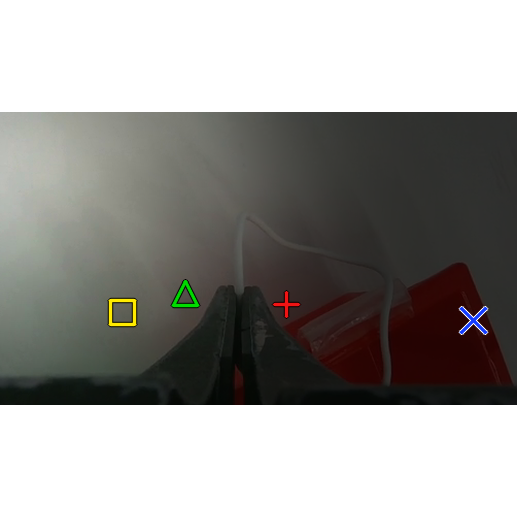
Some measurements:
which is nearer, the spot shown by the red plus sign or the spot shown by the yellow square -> the spot shown by the yellow square
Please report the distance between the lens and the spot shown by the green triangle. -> about 21.1 centimeters
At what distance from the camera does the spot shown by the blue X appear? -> about 17.7 centimeters
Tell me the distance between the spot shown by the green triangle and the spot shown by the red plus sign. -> about 5.3 centimeters
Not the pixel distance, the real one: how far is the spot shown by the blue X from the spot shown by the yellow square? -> about 14.7 centimeters
